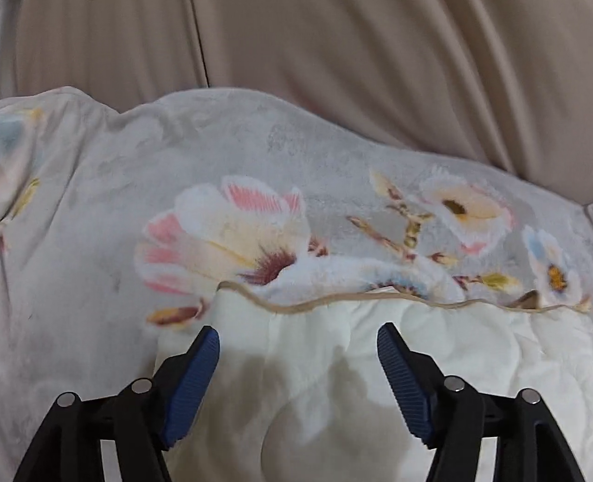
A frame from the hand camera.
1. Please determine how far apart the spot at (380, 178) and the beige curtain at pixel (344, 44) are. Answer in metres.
0.202 metres
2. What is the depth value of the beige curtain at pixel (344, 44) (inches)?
12.8 inches
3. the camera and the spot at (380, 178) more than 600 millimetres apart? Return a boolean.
false
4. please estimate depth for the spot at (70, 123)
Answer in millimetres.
300 millimetres
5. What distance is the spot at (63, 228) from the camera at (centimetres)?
24.0 centimetres
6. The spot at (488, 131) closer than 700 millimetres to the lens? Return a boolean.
true
